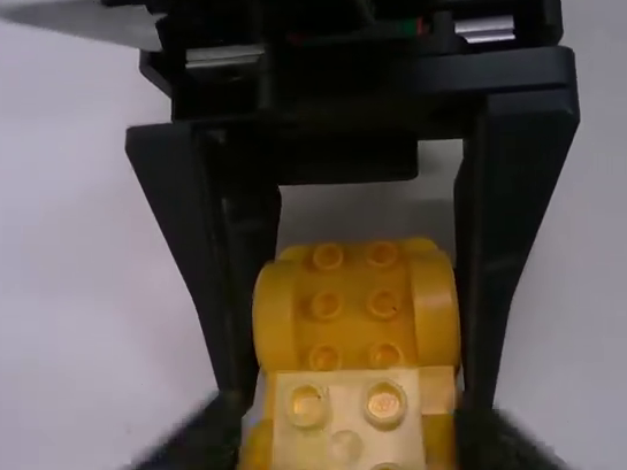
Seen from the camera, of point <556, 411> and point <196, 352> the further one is point <196, 352>.
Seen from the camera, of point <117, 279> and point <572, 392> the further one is point <117, 279>.
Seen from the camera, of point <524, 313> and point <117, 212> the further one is point <117, 212>.
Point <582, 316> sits 135 mm from the camera.
